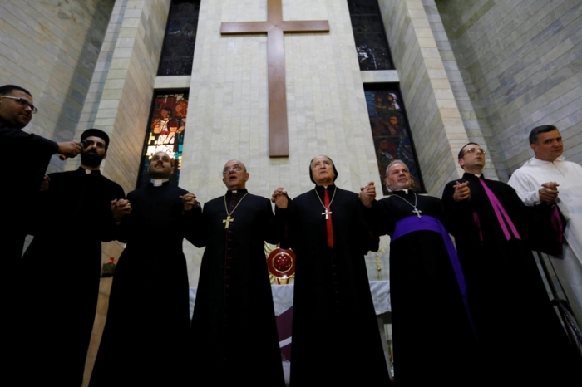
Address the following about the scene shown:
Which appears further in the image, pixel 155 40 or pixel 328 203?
pixel 155 40

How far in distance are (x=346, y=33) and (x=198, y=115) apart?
3691 millimetres

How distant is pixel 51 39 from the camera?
710 cm

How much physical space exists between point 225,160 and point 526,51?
5.95 m

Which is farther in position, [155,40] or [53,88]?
[155,40]

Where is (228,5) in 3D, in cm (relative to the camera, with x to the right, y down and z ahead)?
(-143, -429, 852)

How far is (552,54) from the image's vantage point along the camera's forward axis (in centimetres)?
648

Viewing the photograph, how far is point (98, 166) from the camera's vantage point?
2959mm

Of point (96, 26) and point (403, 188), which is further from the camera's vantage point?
point (96, 26)

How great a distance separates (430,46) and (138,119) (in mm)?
5716

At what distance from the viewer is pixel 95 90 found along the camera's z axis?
673cm

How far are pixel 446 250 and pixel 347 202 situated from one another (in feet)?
2.55

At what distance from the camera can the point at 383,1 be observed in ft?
30.1

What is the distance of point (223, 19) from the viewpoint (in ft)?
27.0

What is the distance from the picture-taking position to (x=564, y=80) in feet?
20.3

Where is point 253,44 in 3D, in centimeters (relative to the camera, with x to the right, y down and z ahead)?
(-79, -312, 780)

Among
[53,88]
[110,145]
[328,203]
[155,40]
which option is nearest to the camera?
[328,203]

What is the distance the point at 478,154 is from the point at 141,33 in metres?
6.88

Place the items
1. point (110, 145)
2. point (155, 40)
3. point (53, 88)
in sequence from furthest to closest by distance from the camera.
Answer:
point (155, 40) > point (53, 88) > point (110, 145)

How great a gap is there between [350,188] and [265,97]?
97.3 inches

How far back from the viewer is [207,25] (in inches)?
319

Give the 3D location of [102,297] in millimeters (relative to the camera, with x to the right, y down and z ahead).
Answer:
(-2384, 1321, 4730)

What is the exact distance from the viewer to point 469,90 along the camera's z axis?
8.10 metres
